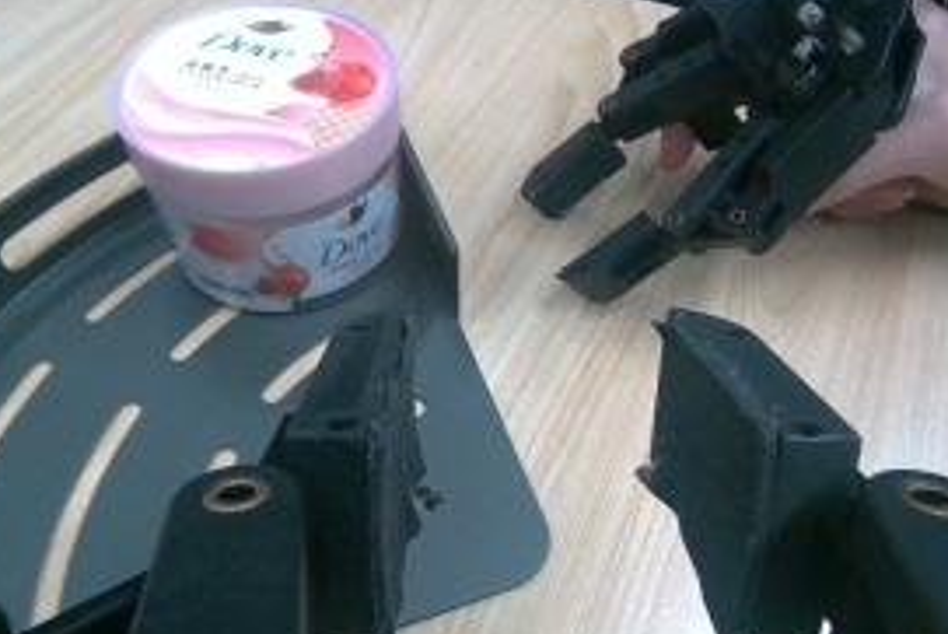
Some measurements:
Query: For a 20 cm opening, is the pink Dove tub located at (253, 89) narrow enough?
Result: yes
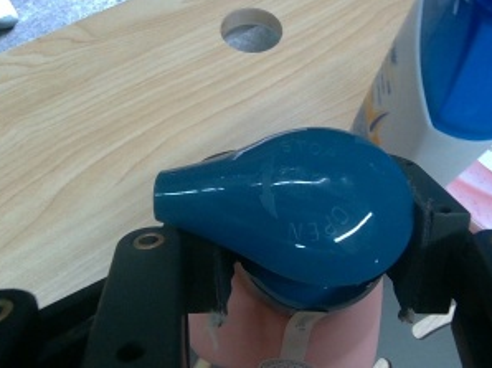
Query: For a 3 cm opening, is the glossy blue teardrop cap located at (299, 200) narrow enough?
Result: no
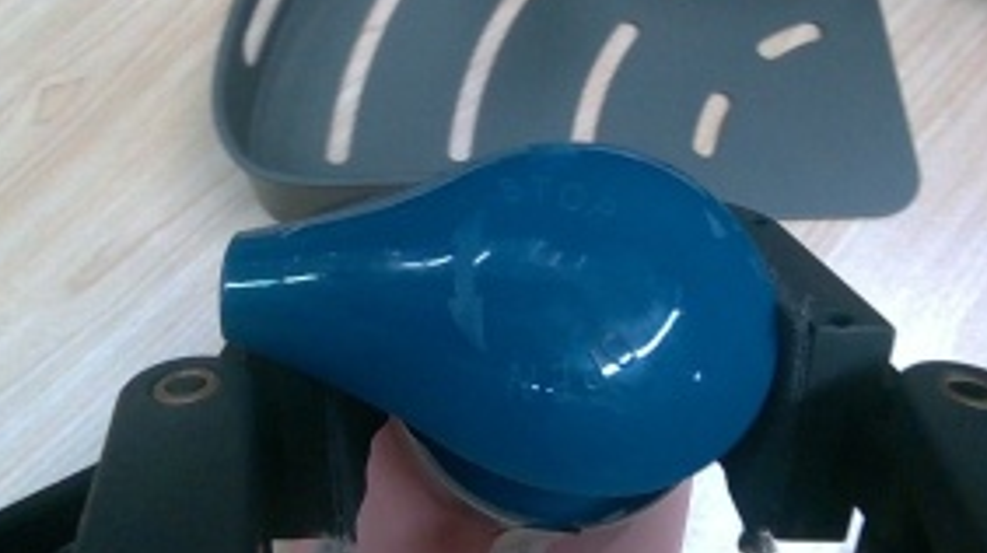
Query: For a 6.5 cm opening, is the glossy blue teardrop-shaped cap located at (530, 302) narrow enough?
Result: yes
